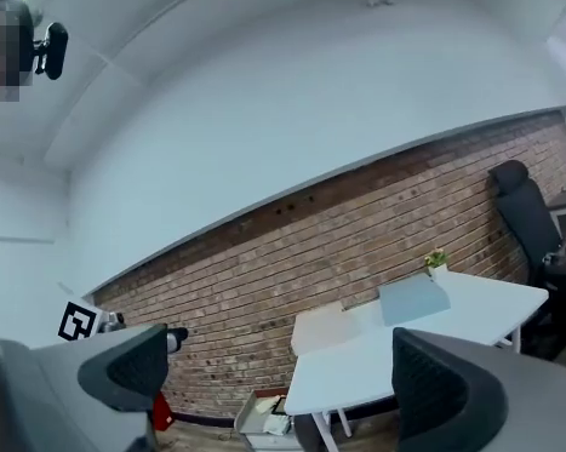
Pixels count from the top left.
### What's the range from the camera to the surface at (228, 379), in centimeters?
roughly 95.0 cm

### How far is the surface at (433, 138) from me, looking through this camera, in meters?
roughly 0.801 m

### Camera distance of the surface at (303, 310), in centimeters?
roughly 91.9 cm

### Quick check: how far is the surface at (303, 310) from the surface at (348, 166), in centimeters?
roughly 78.1 cm

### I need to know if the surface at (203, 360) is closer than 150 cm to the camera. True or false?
true

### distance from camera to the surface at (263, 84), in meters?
roughly 1.002 m

